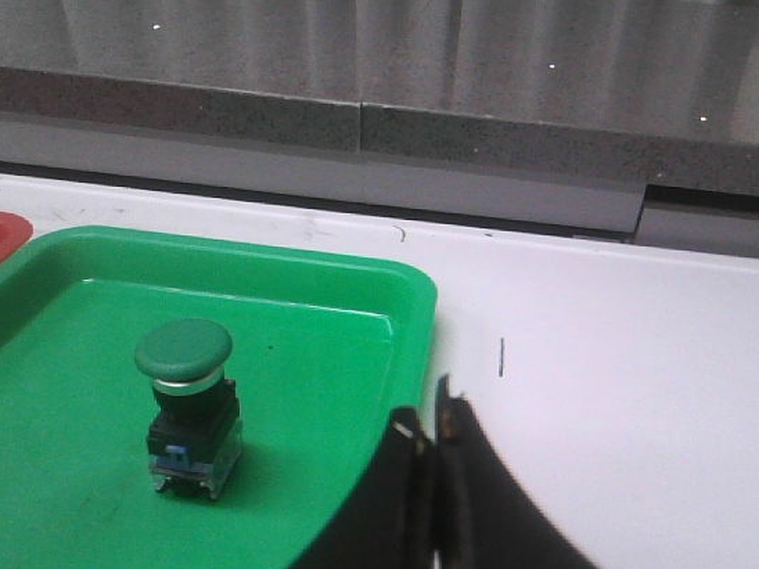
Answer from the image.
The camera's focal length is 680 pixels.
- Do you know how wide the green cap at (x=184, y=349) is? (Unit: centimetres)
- 3.7 centimetres, roughly.
